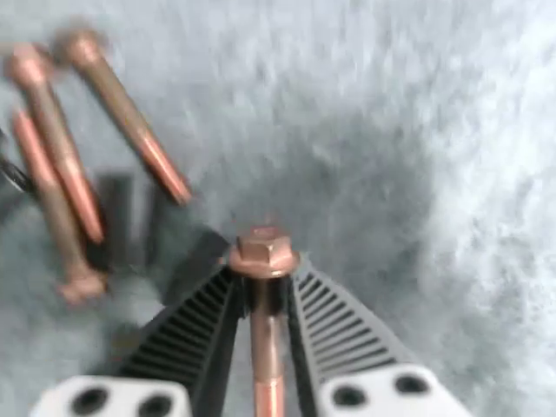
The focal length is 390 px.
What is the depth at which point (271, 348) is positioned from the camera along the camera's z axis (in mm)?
115

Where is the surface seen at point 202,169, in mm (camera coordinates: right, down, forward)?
(-32, -16, 164)

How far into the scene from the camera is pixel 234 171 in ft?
0.54

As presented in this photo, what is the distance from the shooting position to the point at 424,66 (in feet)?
0.57

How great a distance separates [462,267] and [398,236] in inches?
1.28

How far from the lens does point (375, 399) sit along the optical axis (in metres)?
0.07

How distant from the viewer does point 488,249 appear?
6.91 inches

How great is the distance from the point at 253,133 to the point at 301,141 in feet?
0.07

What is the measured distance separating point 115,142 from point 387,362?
132 millimetres

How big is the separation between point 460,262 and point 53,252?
170 millimetres

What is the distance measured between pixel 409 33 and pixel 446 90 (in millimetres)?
30

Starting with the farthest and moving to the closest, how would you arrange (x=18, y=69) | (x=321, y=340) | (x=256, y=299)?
(x=18, y=69) → (x=256, y=299) → (x=321, y=340)

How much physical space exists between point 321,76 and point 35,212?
0.13m

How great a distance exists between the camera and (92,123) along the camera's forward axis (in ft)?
0.52

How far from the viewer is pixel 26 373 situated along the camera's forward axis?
0.15 metres

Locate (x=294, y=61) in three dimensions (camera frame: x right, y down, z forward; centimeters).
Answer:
(0.7, -6.3, 16.9)

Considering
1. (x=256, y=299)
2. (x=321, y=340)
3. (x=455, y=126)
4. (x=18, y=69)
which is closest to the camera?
(x=321, y=340)

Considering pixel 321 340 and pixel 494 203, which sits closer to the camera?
pixel 321 340

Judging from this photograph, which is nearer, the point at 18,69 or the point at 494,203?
the point at 18,69

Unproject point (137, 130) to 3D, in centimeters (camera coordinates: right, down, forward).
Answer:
(-5.5, -3.0, 15.4)

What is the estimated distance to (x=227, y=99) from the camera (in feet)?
0.54

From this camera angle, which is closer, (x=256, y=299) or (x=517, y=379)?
(x=256, y=299)

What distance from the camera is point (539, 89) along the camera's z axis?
0.18 m
